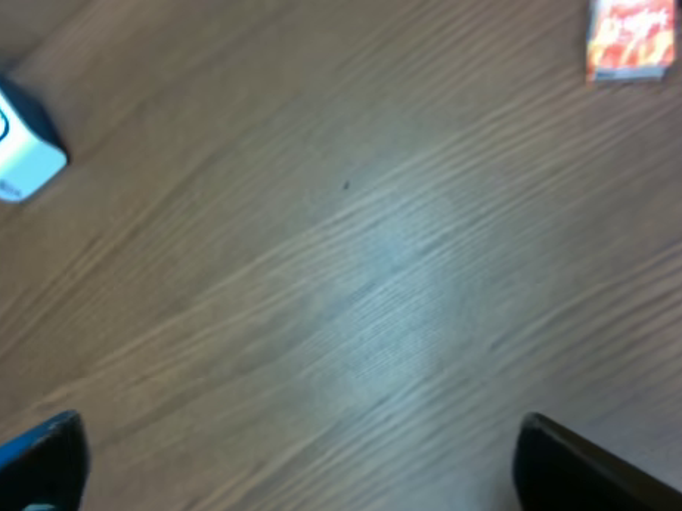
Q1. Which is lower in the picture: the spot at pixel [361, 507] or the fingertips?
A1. the spot at pixel [361, 507]

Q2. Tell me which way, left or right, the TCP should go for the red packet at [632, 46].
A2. right

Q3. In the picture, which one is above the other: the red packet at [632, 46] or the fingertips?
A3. the red packet at [632, 46]

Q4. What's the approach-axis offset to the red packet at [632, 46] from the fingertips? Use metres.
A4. about 0.318m

